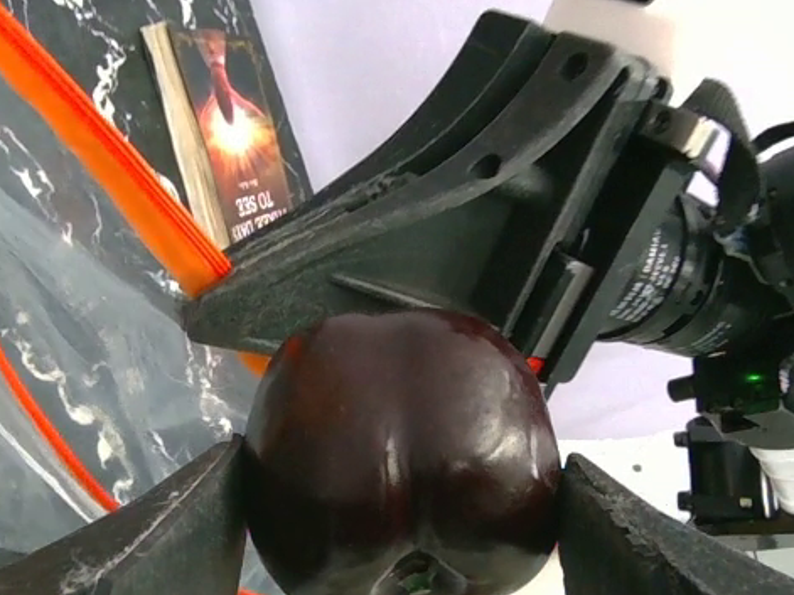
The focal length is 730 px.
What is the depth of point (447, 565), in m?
0.124
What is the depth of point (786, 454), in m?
0.394
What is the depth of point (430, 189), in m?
0.177
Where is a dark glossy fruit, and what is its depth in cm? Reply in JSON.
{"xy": [400, 442], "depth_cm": 12.0}
